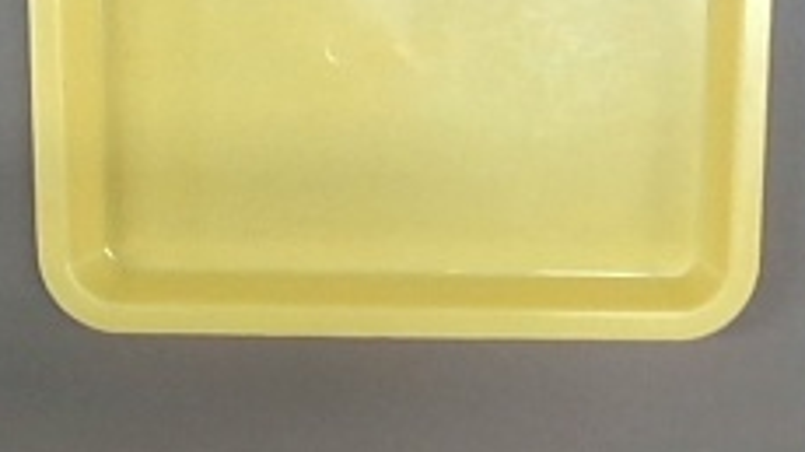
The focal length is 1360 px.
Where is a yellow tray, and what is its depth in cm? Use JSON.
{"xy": [400, 26], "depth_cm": 63.6}
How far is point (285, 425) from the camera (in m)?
0.663
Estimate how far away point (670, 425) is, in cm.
66.7
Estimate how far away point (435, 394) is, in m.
0.663
